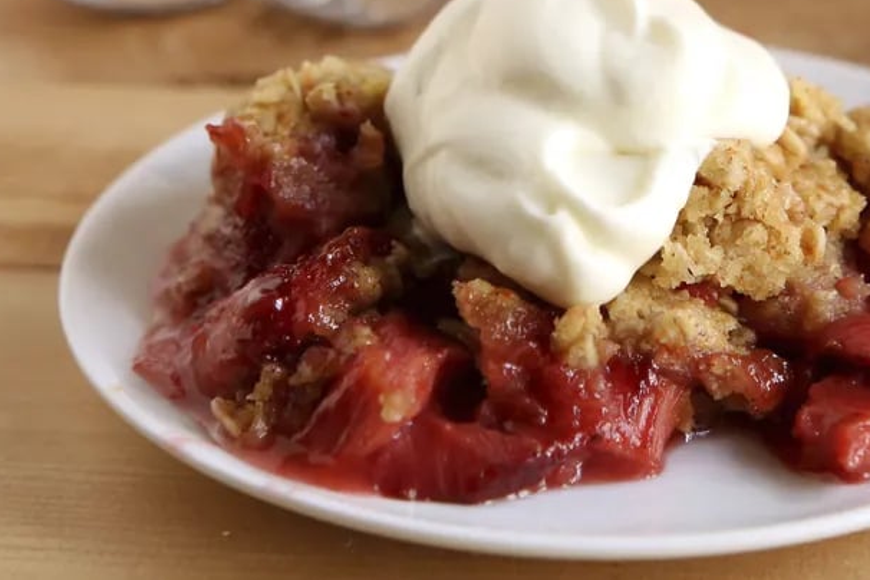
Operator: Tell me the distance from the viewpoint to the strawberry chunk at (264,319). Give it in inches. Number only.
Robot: 16.1
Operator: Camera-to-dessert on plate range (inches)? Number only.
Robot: 15.8
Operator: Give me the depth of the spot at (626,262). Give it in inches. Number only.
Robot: 16.0
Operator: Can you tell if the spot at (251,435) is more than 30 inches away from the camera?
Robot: no
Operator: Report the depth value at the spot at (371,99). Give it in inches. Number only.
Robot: 17.4
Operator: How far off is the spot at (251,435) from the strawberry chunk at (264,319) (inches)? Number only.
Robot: 0.7
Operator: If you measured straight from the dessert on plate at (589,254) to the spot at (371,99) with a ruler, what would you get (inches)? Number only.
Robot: 2.3
